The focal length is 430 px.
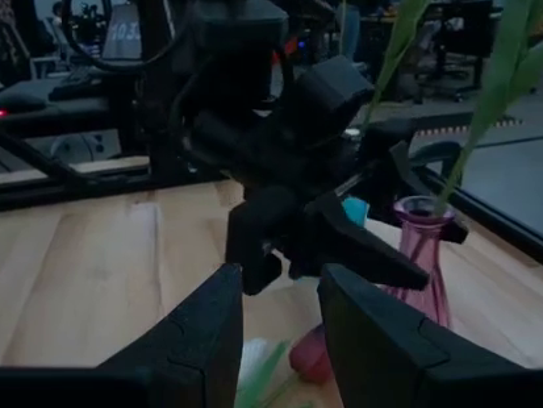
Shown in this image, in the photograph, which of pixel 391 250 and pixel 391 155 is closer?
pixel 391 250

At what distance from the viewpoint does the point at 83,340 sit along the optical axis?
36.7cm

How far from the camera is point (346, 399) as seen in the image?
0.087 meters

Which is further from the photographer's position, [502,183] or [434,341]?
[502,183]

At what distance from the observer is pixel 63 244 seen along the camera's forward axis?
516mm

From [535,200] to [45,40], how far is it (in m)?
3.796

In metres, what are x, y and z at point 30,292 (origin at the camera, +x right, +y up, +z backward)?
(-0.252, -0.093, -0.429)

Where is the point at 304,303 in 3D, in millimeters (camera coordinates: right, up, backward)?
(30, -94, -405)

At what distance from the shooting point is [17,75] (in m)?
3.406

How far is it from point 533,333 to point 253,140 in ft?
0.929

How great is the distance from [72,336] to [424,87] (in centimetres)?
451.4

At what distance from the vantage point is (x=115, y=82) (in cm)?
98.9

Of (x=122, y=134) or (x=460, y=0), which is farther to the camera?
(x=460, y=0)

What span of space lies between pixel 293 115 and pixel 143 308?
0.244m

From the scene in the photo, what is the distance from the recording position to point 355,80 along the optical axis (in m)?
0.280

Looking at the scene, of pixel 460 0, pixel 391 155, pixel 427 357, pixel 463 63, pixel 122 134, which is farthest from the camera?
pixel 463 63

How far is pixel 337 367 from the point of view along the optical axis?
3.63 inches

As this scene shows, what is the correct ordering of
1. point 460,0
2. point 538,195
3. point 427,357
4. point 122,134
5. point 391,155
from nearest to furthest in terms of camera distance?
point 427,357 → point 391,155 → point 122,134 → point 538,195 → point 460,0

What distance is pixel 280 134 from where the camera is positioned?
28.8 centimetres

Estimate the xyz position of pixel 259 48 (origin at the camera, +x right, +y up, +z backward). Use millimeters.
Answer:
(-8, 100, -275)

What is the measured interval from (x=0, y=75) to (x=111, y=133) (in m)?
3.109

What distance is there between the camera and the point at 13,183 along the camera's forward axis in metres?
0.654

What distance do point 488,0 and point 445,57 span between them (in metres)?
0.586
